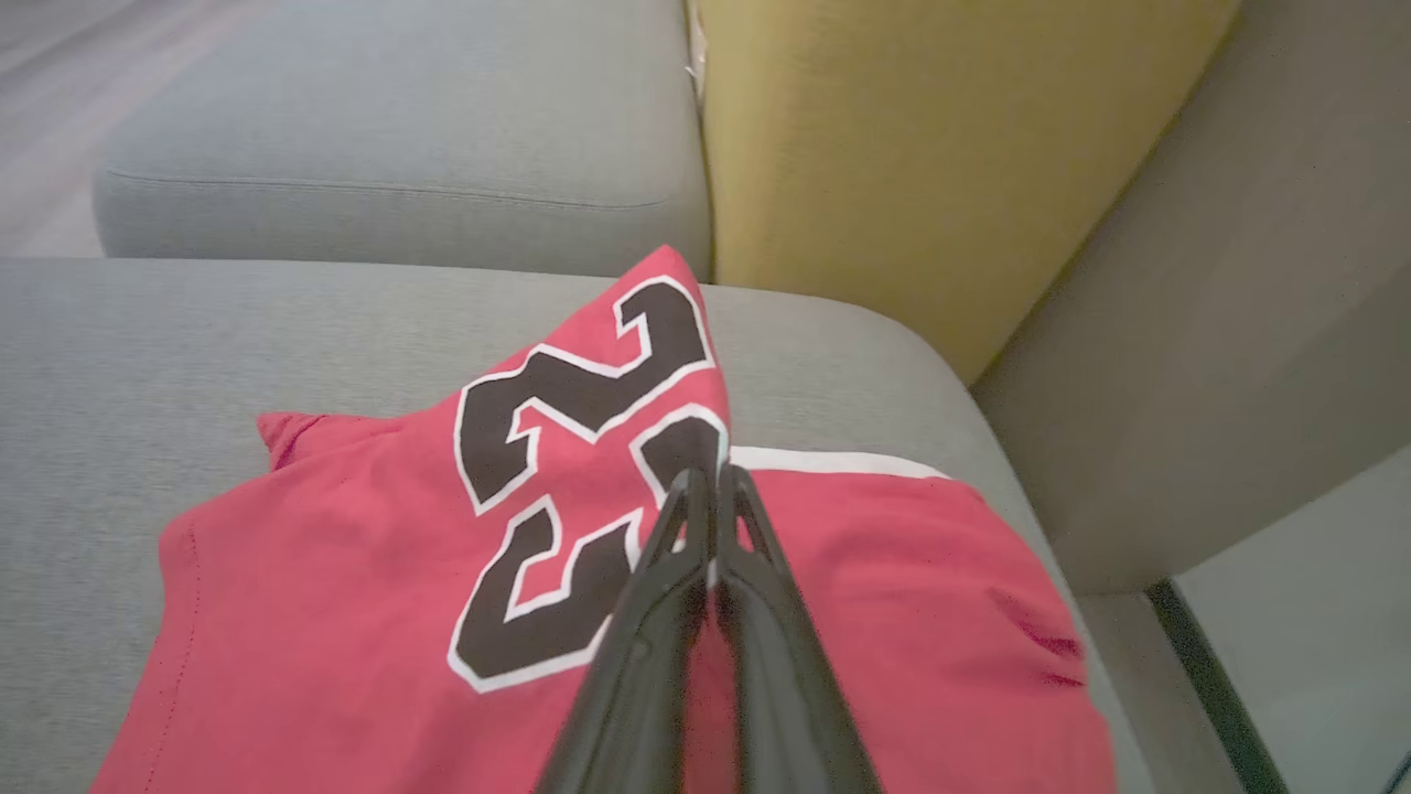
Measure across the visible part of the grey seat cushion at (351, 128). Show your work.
Physical size ≈ 54.4 cm
Edges: (128, 122), (698, 139)
Size in pixels = √((698 − 128)² + (139 − 122)²) = 570 px
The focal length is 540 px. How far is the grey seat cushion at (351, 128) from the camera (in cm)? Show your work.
Distance from the camera = focal length × physical size / size in pixels = 540 × 54.4 / 570 = 51.5 cm
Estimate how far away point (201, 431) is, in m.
0.239
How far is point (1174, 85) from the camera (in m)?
0.345
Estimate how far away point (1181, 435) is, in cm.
40.8
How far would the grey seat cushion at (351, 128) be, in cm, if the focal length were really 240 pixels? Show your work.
Distance from the camera = focal length × physical size / size in pixels = 240 × 54.4 / 570 = 22.9 cm
